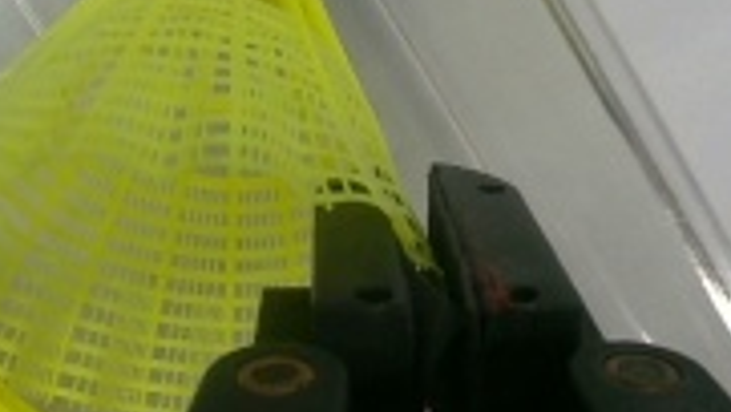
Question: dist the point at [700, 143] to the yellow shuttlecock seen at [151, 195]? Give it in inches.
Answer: 3.9

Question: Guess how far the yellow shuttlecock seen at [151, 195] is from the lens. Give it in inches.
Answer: 4.2

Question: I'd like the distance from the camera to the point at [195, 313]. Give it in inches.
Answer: 4.3

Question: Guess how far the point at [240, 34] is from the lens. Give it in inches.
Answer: 4.1

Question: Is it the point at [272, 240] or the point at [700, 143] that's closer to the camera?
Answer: point at [272, 240]

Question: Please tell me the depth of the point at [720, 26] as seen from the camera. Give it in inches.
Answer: 6.1

